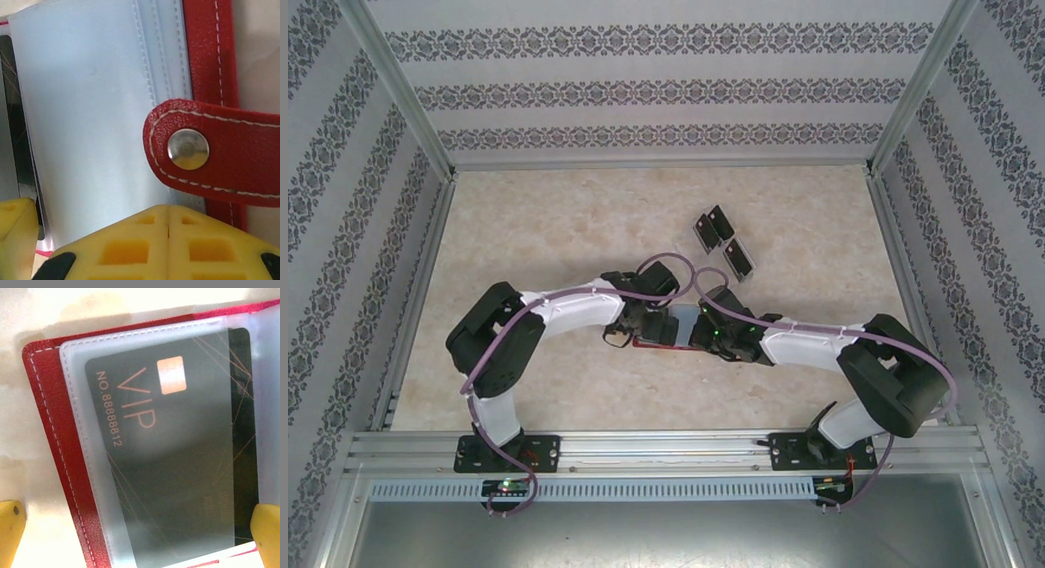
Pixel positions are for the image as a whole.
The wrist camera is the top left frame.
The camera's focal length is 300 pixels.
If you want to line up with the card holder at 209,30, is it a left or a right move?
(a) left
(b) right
b
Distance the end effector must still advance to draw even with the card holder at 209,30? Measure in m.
0.011 m
